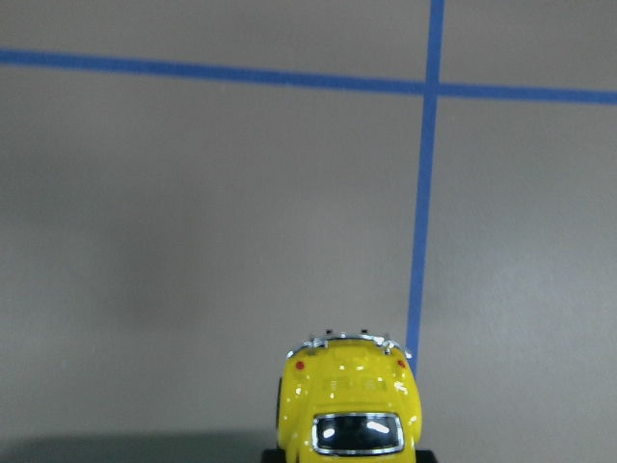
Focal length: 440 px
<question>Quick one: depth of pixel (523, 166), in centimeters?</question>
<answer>I'd say 34.4 centimeters.</answer>
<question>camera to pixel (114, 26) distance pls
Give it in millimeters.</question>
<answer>The depth is 311 millimeters.</answer>
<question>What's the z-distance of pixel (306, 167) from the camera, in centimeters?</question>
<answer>That's 33.2 centimeters.</answer>
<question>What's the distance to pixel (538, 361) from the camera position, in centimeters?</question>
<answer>Looks like 35.6 centimeters.</answer>
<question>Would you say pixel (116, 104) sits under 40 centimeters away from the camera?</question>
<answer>Yes.</answer>
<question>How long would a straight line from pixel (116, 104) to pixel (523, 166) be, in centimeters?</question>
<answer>About 30.7 centimeters.</answer>
